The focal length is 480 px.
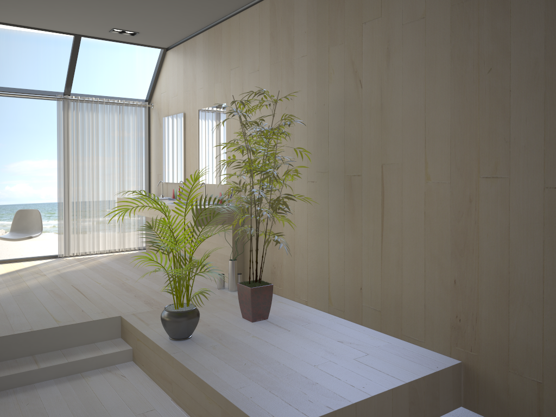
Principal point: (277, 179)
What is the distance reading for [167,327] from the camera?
3127 millimetres

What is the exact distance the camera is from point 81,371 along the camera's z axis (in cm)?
330

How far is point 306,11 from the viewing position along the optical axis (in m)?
3.98

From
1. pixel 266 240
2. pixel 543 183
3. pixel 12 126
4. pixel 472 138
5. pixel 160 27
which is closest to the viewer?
pixel 543 183

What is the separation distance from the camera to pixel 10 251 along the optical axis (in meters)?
14.9

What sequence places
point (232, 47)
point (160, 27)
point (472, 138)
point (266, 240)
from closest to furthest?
1. point (472, 138)
2. point (266, 240)
3. point (232, 47)
4. point (160, 27)

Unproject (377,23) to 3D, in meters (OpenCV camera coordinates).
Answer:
(0.69, -1.09, 3.34)

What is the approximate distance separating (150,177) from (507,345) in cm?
540

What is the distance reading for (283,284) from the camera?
4278 millimetres

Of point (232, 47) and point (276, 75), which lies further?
point (232, 47)

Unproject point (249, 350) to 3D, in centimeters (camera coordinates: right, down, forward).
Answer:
(-18, 107, 300)

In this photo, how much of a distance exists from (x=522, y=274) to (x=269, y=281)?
2.41m

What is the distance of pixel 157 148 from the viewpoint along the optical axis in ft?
22.0

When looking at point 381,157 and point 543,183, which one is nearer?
point 543,183

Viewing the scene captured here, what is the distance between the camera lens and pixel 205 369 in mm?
2713

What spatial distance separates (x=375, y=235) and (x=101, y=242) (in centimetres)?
438

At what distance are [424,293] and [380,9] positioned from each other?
1925 mm

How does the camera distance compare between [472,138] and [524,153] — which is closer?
[524,153]

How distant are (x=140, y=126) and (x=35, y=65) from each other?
34.7 ft

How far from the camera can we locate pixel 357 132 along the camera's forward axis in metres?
3.51

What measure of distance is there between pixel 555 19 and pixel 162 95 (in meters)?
5.09

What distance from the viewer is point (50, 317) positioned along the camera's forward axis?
3692 millimetres

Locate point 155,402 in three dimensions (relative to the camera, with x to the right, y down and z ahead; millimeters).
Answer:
(-736, 1334, 2875)
